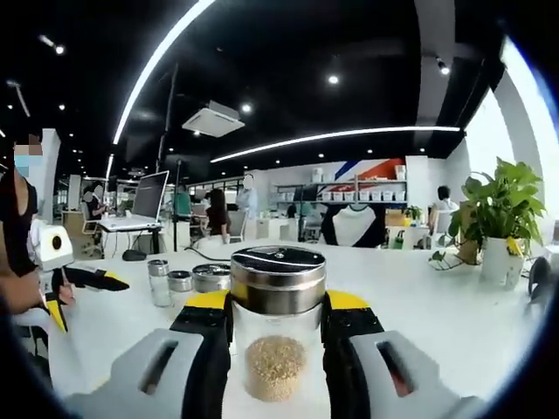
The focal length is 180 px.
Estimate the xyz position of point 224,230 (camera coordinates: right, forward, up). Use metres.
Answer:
(-0.710, 2.363, -0.271)

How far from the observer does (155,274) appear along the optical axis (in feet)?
0.87

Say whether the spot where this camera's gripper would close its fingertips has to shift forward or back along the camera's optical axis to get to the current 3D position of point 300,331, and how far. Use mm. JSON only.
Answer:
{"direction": "back", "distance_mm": 44}

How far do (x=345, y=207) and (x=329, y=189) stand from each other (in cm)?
415.0

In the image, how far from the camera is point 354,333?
5.9 centimetres

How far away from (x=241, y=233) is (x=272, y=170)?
4.11 m

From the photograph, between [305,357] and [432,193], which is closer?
[305,357]

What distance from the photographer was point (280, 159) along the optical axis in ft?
19.53

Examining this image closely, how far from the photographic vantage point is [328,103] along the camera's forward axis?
292.9 centimetres

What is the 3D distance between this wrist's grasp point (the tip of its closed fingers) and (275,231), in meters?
3.55

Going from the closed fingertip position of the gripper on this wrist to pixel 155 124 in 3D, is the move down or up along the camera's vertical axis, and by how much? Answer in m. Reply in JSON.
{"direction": "up", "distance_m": 0.425}

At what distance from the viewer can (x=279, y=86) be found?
256.9cm

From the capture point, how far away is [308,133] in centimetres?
425.5

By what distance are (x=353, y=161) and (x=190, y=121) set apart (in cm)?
433.3

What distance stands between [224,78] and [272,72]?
74.7 centimetres

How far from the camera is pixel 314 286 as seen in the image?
88 millimetres

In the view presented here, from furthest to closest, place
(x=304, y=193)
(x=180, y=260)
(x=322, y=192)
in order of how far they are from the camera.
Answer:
(x=322, y=192) > (x=304, y=193) > (x=180, y=260)

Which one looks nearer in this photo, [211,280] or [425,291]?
[211,280]

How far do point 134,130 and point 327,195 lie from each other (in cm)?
493.1

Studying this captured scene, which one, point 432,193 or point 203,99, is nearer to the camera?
point 203,99

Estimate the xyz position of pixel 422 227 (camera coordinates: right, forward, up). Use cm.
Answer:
(199.2, 196.8, -24.7)

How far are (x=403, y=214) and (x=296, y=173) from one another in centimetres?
391.9

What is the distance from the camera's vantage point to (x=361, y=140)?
14.106ft

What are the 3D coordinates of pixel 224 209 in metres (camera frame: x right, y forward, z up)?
(-0.704, 2.354, -0.006)

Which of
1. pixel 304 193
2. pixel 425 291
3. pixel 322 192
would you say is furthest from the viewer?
pixel 322 192

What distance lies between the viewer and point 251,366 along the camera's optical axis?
8.2 centimetres

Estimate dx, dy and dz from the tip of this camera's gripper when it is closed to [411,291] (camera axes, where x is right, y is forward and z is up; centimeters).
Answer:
(31.4, 20.0, -14.5)
